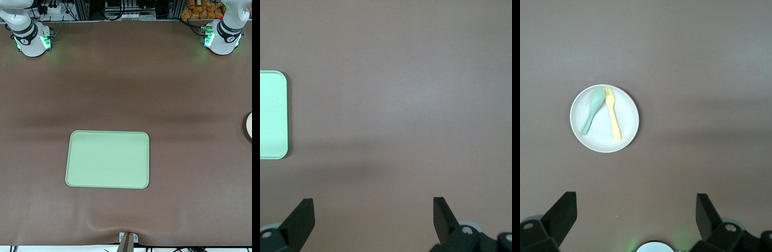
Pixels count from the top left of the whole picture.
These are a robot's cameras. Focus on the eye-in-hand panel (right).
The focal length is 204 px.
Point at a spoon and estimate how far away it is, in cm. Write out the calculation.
Pixel: (591, 111)
Endpoints: (588, 130), (601, 86)
Size in pixels = √((601 − 588)² + (130 − 86)²) = 46 px
Actual size ≈ 13.8 cm
Distance from the camera = focal length × actual size ÷ size in pixels = 204 × 13.8 ÷ 46 = 61.2 cm
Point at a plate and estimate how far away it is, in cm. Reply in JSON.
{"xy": [627, 112], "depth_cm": 60.1}
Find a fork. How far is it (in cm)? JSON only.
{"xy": [612, 120], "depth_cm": 60.2}
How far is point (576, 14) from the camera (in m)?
0.54
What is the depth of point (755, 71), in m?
0.56
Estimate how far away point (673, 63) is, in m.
0.57
